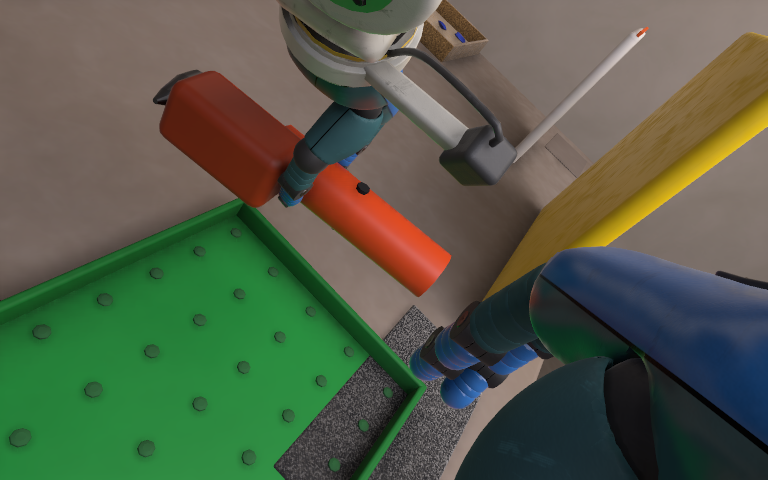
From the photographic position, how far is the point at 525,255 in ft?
2.43

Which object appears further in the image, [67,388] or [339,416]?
[339,416]

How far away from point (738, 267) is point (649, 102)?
2.830 ft

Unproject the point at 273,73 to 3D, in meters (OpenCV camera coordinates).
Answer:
(-0.170, -0.256, 0.798)

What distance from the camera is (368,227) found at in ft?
1.18

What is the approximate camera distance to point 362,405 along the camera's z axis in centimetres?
50.0

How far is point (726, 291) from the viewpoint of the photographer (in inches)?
3.07

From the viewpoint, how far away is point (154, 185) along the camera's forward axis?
0.53m

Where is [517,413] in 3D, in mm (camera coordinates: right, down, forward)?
(22, 28, 85)

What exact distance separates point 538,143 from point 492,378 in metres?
1.24

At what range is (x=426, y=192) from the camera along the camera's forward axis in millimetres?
843

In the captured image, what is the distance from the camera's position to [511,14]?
241.9 cm

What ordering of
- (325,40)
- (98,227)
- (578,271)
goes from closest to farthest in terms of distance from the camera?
(578,271) → (325,40) → (98,227)

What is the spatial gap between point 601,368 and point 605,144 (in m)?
2.60

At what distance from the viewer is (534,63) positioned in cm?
245.1

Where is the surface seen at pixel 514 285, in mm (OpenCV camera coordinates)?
(37, 13, 148)

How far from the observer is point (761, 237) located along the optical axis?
2286mm

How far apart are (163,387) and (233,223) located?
19.9 cm

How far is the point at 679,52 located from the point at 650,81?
0.492 ft

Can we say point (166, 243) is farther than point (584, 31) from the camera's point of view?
No

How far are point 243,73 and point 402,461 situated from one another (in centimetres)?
56.5

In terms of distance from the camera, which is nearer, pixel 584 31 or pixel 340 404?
pixel 340 404

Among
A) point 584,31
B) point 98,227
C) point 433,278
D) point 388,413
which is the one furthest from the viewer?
point 584,31
